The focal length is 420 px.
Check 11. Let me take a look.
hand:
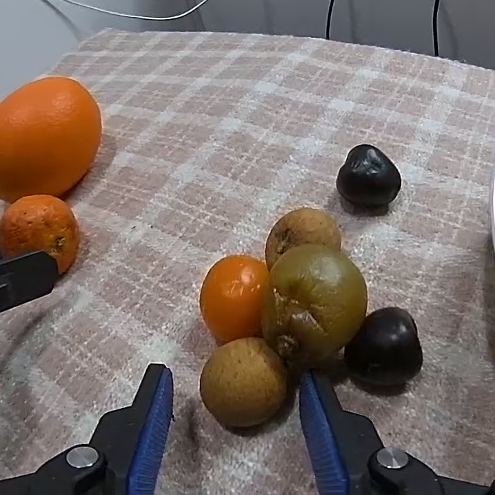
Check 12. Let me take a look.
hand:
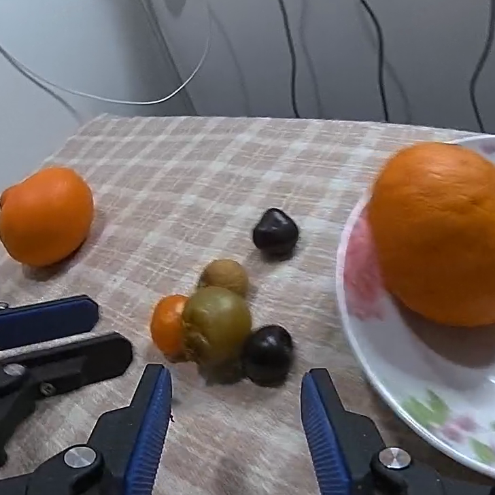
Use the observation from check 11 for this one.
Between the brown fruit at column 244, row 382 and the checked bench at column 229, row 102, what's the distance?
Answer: 7 inches
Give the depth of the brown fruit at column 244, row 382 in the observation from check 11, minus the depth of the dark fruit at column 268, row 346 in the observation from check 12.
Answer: -2 inches
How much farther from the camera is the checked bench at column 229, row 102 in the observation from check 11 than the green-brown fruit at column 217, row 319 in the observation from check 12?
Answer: 2 inches
